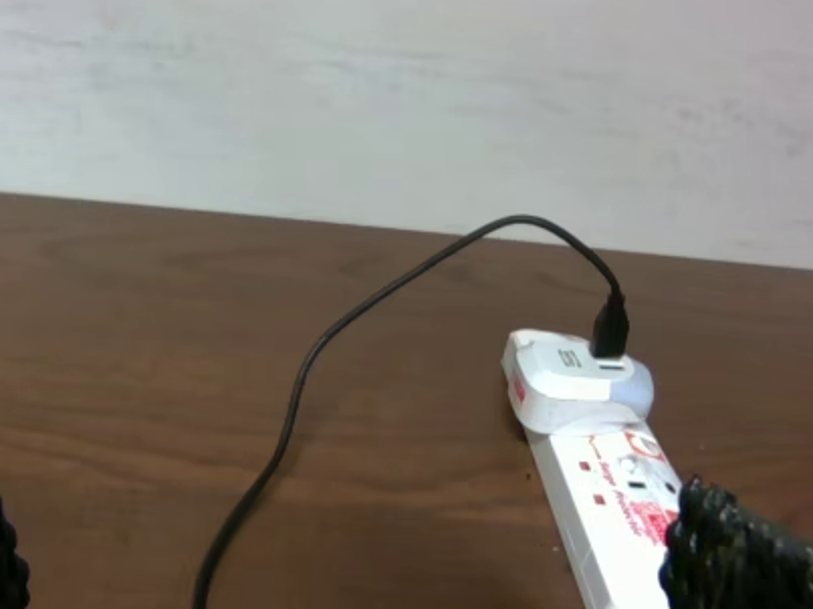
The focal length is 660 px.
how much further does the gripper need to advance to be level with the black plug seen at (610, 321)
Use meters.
0.239
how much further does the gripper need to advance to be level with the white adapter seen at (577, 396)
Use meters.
0.216
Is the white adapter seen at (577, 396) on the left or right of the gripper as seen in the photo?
right
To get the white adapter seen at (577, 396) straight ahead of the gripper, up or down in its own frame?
down
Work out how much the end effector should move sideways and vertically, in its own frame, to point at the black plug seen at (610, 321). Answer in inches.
right 5.6 and down 2.7
